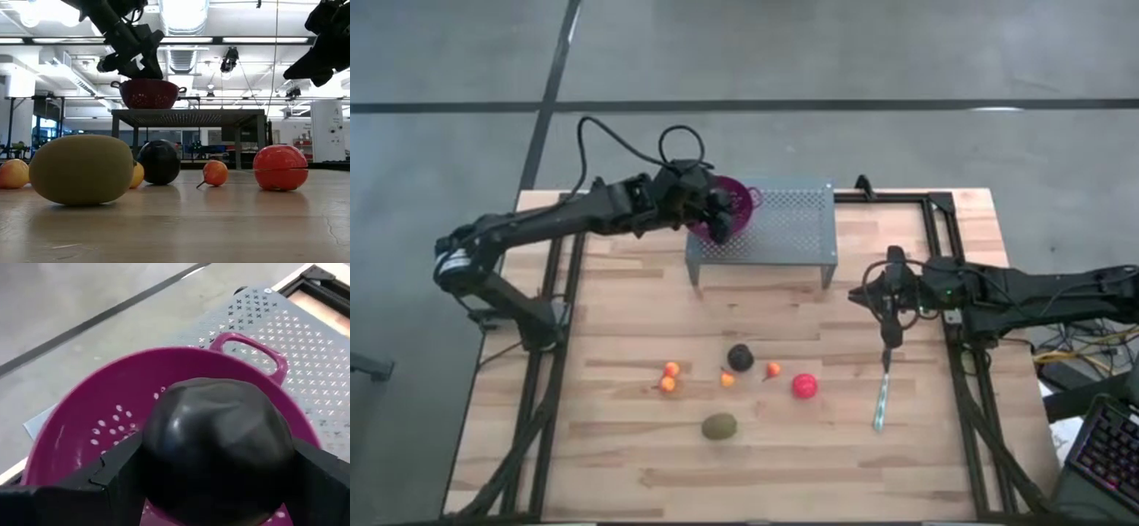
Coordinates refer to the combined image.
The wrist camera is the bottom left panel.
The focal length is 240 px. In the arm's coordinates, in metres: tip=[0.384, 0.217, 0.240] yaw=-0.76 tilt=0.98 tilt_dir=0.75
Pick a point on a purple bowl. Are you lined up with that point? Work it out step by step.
Purple bowl: at (85, 416)
Spot straight below the gripper: (211, 438)
Error right in the image ≈ -0.073 m
Error up in the image ≈ 0.029 m
Image right, in the arm's axes = (cos(yaw), sin(yaw)) = (cos(-0.76), sin(-0.76)) = (0.725, -0.689)
Image up, in the arm's axes = (-sin(yaw), cos(yaw)) = (0.689, 0.725)
Move = error right × image right + error up × image up = -0.073 × (0.725, -0.689) + 0.029 × (0.689, 0.725) = (-0.033, 0.071) m
Goal = tip + move = (0.384, 0.217) + (-0.033, 0.071) = (0.351, 0.288) m
Length of the move = √((-0.033)² + 0.071²) = 0.078 m
Lined up (within 0.02 m)? 0.078 ≥ 0.02, so no
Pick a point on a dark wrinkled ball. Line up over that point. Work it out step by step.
Dark wrinkled ball: at (217, 448)
Spot straight below the gripper: (211, 438)
Error right in the image ≈ -0.004 m
Error up in the image ≈ -0.020 m
Image right, in the arm's axes = (cos(yaw), sin(yaw)) = (cos(-0.76), sin(-0.76)) = (0.725, -0.689)
Image up, in the arm's axes = (-sin(yaw), cos(yaw)) = (0.689, 0.725)
Move = error right × image right + error up × image up = -0.004 × (0.725, -0.689) + (-0.020) × (0.689, 0.725) = (-0.017, -0.012) m
Goal = tip + move = (0.384, 0.217) + (-0.017, -0.012) = (0.367, 0.205) m
Length of the move = √((-0.017)² + (-0.012)²) = 0.021 m
Lined up before the move (within 0.02 m)? 0.021 ≥ 0.02, so no
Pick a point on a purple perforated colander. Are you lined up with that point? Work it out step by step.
Purple perforated colander: at (100, 409)
Spot straight below the gripper: (211, 438)
Error right in the image ≈ -0.066 m
Error up in the image ≈ 0.036 m
Image right, in the arm's axes = (cos(yaw), sin(yaw)) = (cos(-0.76), sin(-0.76)) = (0.725, -0.689)
Image up, in the arm's axes = (-sin(yaw), cos(yaw)) = (0.689, 0.725)
Move = error right × image right + error up × image up = -0.066 × (0.725, -0.689) + 0.036 × (0.689, 0.725) = (-0.023, 0.072) m
Goal = tip + move = (0.384, 0.217) + (-0.023, 0.072) = (0.361, 0.289) m
Length of the move = √((-0.023)² + 0.072²) = 0.076 m
Lined up (within 0.02 m)? 0.076 ≥ 0.02, so no
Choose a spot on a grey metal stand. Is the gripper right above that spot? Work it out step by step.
Grey metal stand: at (333, 372)
Spot straight below the gripper: (211, 438)
Error right in the image ≈ 0.145 m
Error up in the image ≈ 0.113 m
Image right, in the arm's axes = (cos(yaw), sin(yaw)) = (cos(-0.76), sin(-0.76)) = (0.725, -0.689)
Image up, in the arm's axes = (-sin(yaw), cos(yaw)) = (0.689, 0.725)
Move = error right × image right + error up × image up = 0.145 × (0.725, -0.689) + 0.113 × (0.689, 0.725) = (0.183, -0.018) m
Goal = tip + move = (0.384, 0.217) + (0.183, -0.018) = (0.567, 0.199) m
Length of the move = √(0.183² + (-0.018)²) = 0.184 m
Lined up (within 0.02 m)? 0.184 ≥ 0.02, so no
